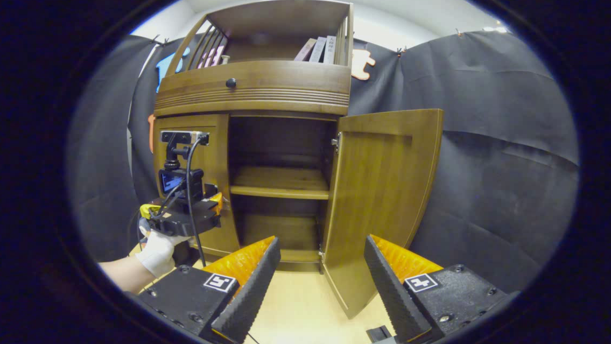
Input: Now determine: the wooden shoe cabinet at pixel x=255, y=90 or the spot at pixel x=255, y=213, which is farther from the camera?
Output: spot at pixel x=255, y=213
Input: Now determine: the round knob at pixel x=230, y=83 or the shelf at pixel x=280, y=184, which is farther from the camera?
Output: shelf
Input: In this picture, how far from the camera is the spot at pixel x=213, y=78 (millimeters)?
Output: 330
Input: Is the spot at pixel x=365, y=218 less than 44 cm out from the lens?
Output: Yes.
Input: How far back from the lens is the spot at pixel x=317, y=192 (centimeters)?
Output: 45.7
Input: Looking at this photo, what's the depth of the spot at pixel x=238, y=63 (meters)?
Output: 0.326
